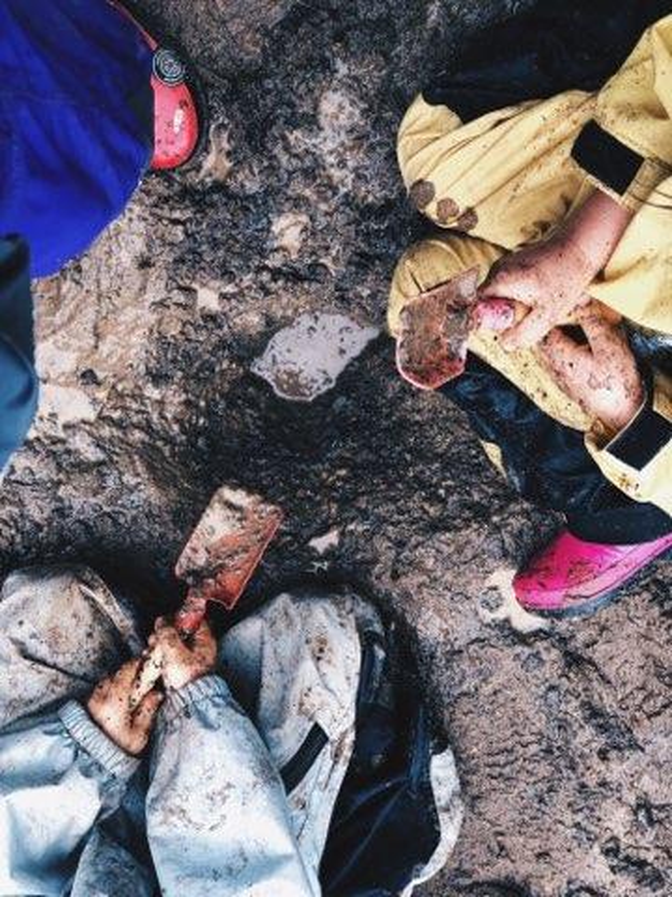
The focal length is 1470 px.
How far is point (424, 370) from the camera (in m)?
1.11
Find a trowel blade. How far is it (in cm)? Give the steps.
Position in the image: (226, 546)
Opposite edges: (195, 602), (256, 496)
Apparent span = sqrt((256 - 195)^2 + (602 - 496)^2) = 122 px
Physical span: about 10.7 cm
Depth = focal length * physical span / apparent span = 1470 * 10.7 / 122 = 128.9 cm
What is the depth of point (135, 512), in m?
1.34
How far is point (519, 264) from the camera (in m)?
1.03
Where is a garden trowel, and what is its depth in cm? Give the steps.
Position in the image: (445, 329)
Opposite edges: (402, 376), (476, 268)
Apparent span = sqrt((476 - 402)^2 + (376 - 268)^2) = 131 px
Physical span: about 9.8 cm
Depth = focal length * physical span / apparent span = 1470 * 9.8 / 131 = 110.0 cm
